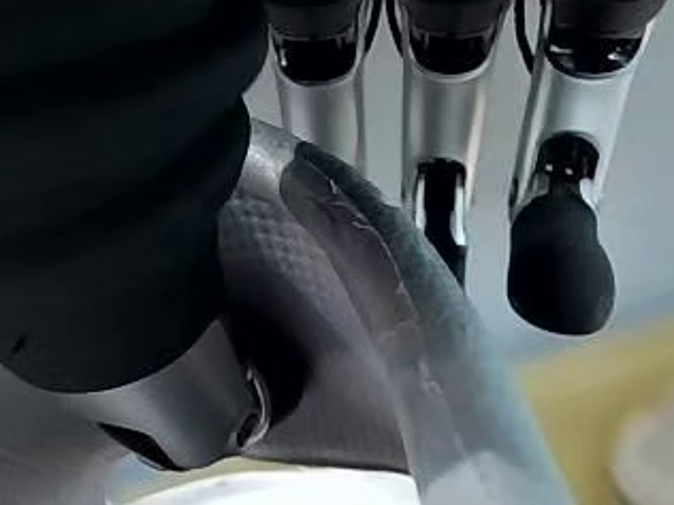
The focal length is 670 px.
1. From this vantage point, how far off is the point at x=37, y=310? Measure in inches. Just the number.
3.0
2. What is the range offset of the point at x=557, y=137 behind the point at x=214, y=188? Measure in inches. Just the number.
2.2
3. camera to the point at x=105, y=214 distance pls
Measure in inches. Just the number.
2.7
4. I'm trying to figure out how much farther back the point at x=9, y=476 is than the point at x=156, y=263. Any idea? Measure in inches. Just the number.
2.8
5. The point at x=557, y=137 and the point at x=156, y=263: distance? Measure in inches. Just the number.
3.4
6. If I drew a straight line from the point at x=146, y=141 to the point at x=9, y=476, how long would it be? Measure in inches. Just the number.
4.5
